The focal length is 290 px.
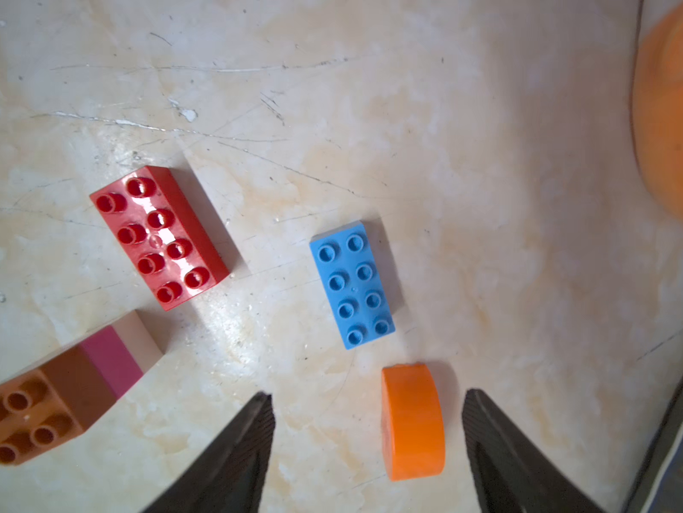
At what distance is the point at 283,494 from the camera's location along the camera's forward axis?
0.702ft

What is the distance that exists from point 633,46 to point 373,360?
9.72 inches

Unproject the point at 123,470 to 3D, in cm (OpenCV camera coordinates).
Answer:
(-14.3, 13.2, 20.4)

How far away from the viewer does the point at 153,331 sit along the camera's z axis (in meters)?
0.19

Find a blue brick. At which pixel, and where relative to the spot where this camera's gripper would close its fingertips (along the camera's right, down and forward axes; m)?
(353, 284), offset (-0.001, -0.034, 0.070)

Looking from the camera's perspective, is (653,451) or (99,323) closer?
(99,323)

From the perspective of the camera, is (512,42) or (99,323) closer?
(512,42)

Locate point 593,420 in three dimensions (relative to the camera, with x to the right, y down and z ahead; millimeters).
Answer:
(200, 121, 212)

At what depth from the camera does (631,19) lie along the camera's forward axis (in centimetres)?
15.7

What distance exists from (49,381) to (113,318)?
0.206 feet

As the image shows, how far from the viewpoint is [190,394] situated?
0.20 meters

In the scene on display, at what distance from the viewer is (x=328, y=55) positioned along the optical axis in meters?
0.16

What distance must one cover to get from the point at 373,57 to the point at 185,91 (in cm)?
10.4

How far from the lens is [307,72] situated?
0.16 metres

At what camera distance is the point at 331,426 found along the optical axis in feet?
0.67

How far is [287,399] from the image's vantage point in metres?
0.20

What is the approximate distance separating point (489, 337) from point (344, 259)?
0.394 feet

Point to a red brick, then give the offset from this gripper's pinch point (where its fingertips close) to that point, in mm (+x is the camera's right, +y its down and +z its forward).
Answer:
(159,237), offset (-102, -59, 61)

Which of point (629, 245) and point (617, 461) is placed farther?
point (617, 461)
